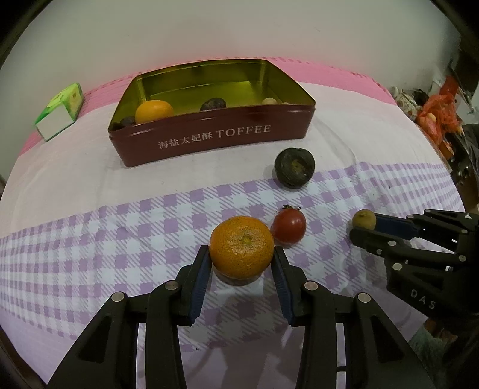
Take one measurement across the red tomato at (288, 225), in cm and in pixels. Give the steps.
Physical size ≈ 2.7 cm
Opposite edges: (273, 220), (305, 231)
Apparent size = √((305 - 273)² + (231 - 220)²) = 34 px
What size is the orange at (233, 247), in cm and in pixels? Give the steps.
Physical size ≈ 4.0 cm
Opposite edges: (209, 247), (273, 247)
Apparent size = 273 - 209 = 64 px
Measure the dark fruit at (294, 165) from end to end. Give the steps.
Physical size ≈ 3.9 cm
Opposite edges: (294, 148), (294, 188)
Apparent size = 188 - 148 = 40 px
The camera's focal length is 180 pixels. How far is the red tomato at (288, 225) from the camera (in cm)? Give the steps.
Depth = focal length · physical size / apparent size = 180 · 2.7 / 34 = 14.3 cm
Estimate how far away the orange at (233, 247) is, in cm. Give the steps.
Depth = focal length · physical size / apparent size = 180 · 4.0 / 64 = 11.2 cm
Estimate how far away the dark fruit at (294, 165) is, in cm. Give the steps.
Depth = focal length · physical size / apparent size = 180 · 3.9 / 40 = 17.6 cm
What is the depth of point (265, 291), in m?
0.13
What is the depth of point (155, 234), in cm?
14.7
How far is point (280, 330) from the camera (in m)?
0.12
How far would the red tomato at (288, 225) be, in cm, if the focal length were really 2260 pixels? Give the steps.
Depth = focal length · physical size / apparent size = 2260 · 2.7 / 34 = 179.5 cm
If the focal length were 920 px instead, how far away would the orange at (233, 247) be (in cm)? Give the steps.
Depth = focal length · physical size / apparent size = 920 · 4.0 / 64 = 57.5 cm
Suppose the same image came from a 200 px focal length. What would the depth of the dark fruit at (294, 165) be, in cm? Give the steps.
Depth = focal length · physical size / apparent size = 200 · 3.9 / 40 = 19.5 cm
